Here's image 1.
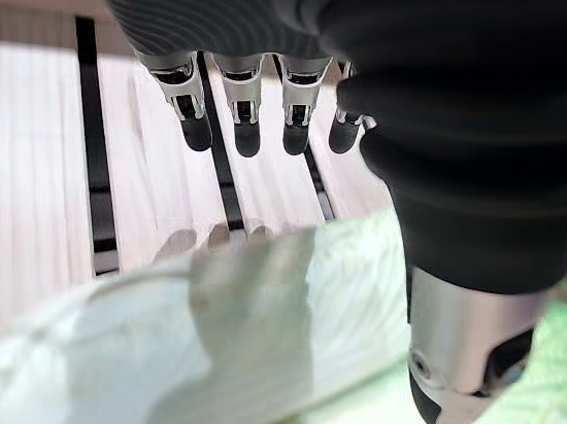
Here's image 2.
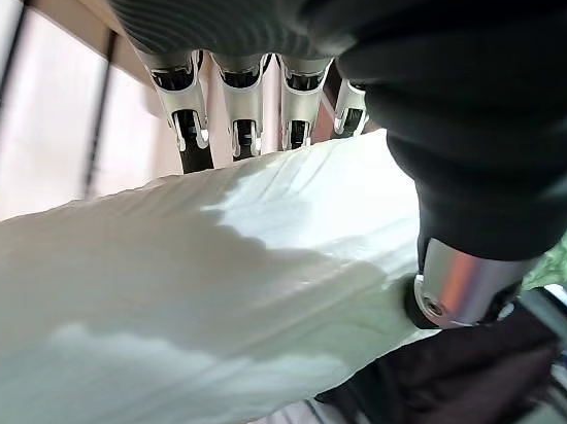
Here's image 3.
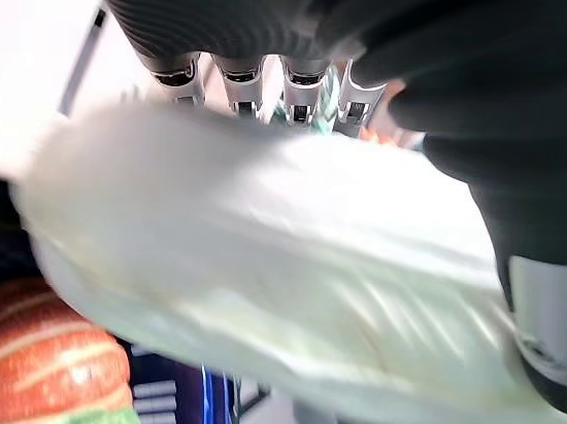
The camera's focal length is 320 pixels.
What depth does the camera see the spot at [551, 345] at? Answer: 79 mm
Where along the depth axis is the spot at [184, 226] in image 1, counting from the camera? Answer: 178 mm
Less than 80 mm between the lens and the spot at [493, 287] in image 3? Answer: No
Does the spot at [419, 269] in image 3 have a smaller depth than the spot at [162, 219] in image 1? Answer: Yes
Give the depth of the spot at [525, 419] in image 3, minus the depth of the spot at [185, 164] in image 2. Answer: -36 mm
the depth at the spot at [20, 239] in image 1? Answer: 145 mm
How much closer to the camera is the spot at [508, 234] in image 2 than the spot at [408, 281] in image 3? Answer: 44 mm
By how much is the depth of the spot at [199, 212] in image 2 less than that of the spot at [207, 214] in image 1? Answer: 76 mm
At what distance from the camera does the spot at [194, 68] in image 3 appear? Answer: 113 mm
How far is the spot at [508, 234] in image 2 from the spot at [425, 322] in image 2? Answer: 55 mm
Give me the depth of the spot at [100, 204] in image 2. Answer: 111 mm
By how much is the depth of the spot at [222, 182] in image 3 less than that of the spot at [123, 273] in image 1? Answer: 28 mm
